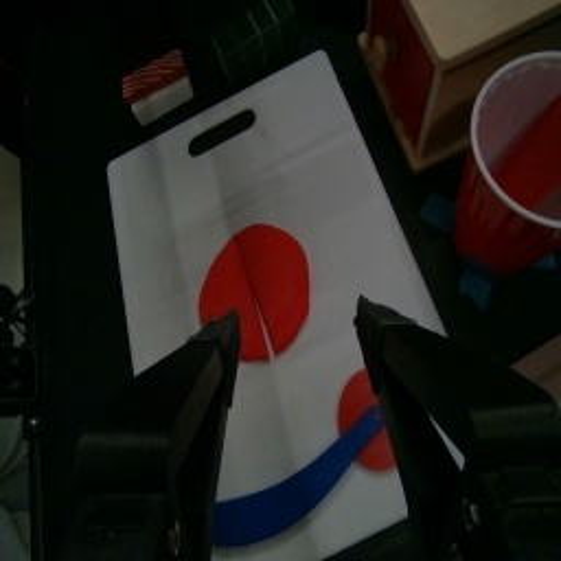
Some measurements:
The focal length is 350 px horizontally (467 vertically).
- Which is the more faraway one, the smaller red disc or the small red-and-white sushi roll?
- The small red-and-white sushi roll.
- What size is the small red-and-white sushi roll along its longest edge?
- 8.0 cm.
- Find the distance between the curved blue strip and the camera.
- 28.6 cm.
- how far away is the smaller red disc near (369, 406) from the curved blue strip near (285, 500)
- 9.2 cm.
